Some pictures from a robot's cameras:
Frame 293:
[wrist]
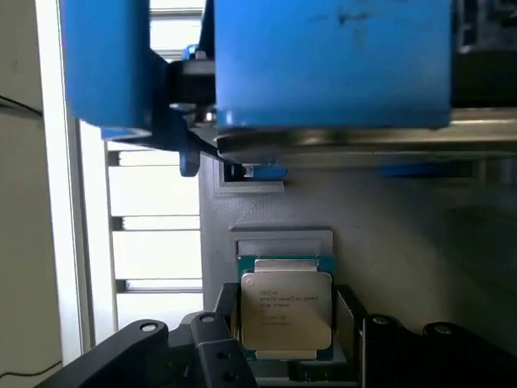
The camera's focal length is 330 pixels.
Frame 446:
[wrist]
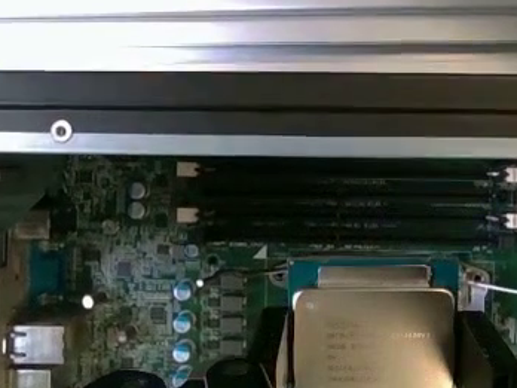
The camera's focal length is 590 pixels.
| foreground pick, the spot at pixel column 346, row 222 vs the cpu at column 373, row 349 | The cpu at column 373, row 349 |
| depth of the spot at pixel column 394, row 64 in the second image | 29.4 centimetres |
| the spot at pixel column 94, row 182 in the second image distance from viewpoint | 29.7 centimetres |
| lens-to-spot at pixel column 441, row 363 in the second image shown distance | 13.3 centimetres |
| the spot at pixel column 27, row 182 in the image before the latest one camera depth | 102.5 centimetres |
